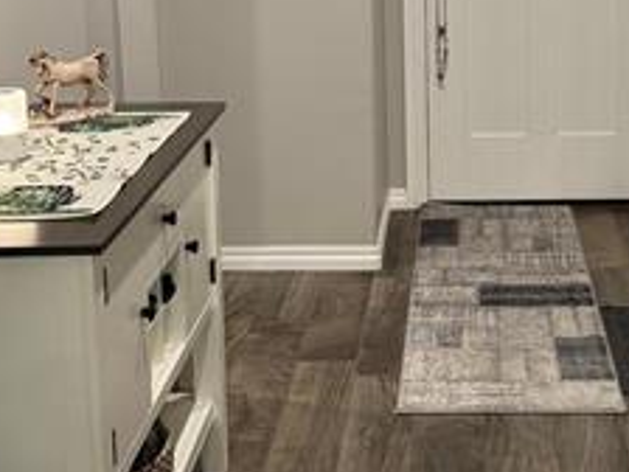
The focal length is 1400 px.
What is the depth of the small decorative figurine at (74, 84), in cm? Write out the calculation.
Opposite edges: (28, 94), (112, 94)
Real size: about 17.8 cm
Size in the image = 112 - 28 = 84 px
Distance from the camera = focal length * real size / size in the image = 1400 * 17.8 / 84 = 296.7 cm
